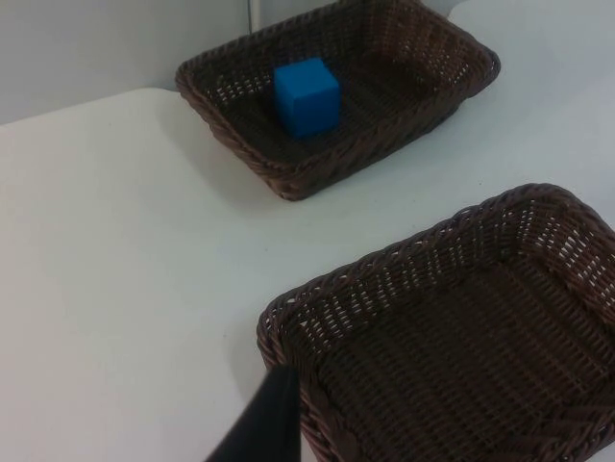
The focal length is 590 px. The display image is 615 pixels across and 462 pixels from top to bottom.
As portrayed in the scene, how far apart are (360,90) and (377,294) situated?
28.0cm

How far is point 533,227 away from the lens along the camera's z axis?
50.8 cm

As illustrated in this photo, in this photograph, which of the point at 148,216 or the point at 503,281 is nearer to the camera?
the point at 503,281

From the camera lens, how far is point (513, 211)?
49.5 cm

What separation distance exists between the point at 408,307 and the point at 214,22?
0.382 m

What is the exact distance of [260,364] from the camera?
46.4cm

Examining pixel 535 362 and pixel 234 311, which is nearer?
pixel 535 362

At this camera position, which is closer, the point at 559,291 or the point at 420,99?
the point at 559,291

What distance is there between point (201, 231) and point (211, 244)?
0.062 ft

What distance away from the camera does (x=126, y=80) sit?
0.649 meters

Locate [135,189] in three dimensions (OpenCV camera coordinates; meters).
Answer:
(-0.170, -0.051, 0.573)

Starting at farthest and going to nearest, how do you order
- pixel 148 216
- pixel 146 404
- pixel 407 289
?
pixel 148 216 > pixel 407 289 > pixel 146 404

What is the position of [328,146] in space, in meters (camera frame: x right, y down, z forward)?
(0.017, -0.095, 0.595)

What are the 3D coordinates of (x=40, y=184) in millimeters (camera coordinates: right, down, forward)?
(-261, -55, 573)

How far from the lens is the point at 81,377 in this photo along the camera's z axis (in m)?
0.454

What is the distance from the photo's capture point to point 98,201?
0.562 meters

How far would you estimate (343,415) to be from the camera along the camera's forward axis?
16.82 inches

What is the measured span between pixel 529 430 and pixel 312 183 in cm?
27.0

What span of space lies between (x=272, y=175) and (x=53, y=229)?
0.692 feet

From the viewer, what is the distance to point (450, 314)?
1.588 feet

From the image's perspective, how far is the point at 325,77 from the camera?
57.4 centimetres

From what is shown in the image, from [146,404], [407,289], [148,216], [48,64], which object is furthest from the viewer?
[48,64]
